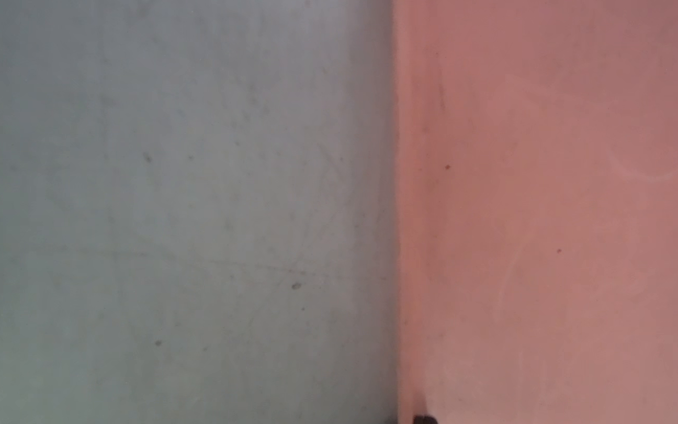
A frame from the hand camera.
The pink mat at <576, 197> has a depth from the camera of 3.3 in.
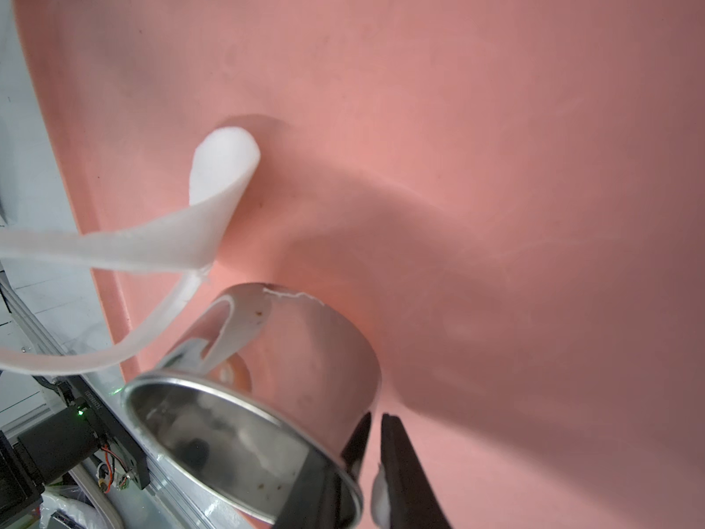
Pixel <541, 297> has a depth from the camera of 2.7 in.
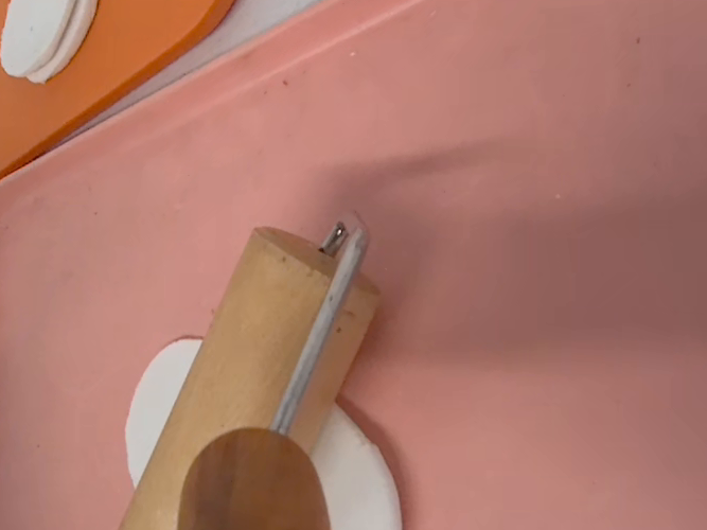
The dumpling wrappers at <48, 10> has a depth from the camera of 11.7 in.
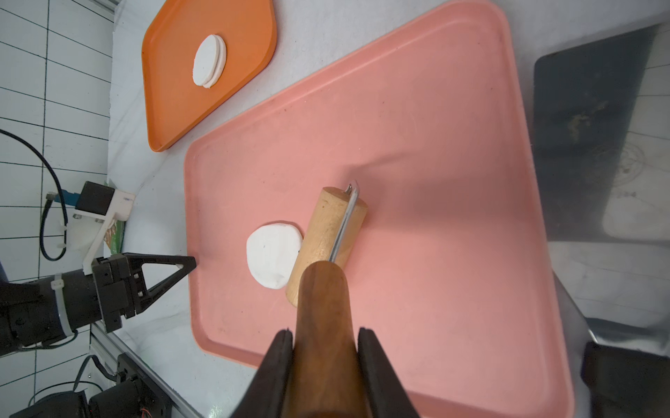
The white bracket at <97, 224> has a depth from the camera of 10.3 in.
